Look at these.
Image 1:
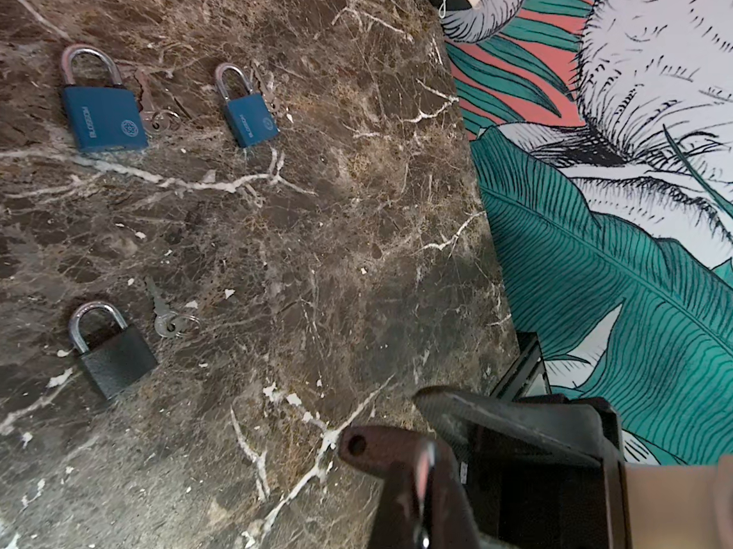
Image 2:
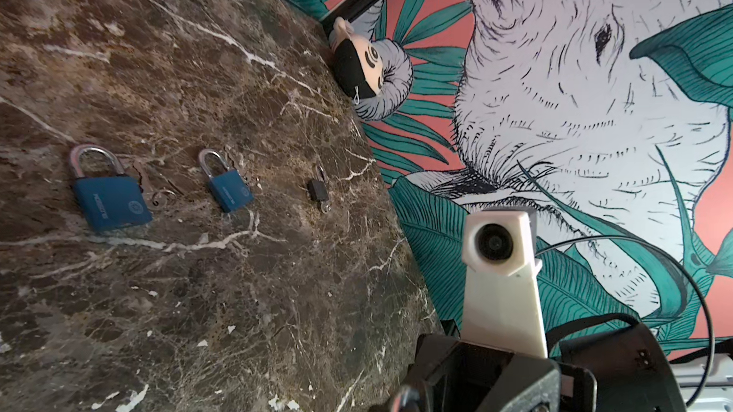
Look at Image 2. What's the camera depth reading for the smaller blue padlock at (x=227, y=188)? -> The picture puts the smaller blue padlock at (x=227, y=188) at a depth of 12.8in.
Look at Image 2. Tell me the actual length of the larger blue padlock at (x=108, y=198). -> At full length, the larger blue padlock at (x=108, y=198) measures close to 2.6in.
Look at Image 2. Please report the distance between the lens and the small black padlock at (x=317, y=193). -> The distance between the lens and the small black padlock at (x=317, y=193) is 18.4in.
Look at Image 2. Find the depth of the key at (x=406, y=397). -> The key at (x=406, y=397) appears at a camera distance of 3.7in.
